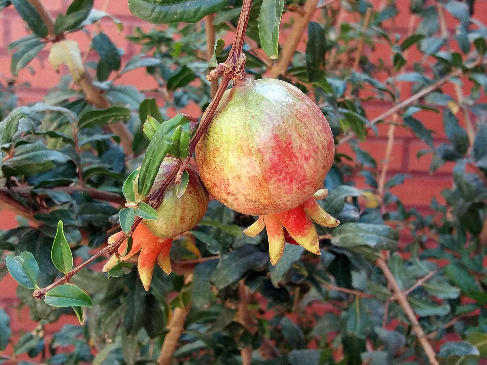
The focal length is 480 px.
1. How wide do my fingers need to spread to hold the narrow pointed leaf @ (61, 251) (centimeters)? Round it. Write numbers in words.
one centimetre
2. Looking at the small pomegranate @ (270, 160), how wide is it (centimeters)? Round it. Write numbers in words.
six centimetres
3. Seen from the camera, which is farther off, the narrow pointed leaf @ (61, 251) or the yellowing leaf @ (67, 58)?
the yellowing leaf
